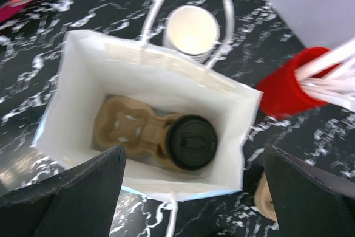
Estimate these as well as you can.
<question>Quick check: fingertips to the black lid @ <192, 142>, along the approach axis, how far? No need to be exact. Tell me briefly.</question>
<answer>13 cm more.</answer>
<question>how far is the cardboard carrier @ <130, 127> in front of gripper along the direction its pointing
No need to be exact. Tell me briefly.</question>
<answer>22 cm ahead.</answer>
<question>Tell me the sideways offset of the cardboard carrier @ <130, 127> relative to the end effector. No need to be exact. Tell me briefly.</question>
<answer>About 13 cm left.</answer>
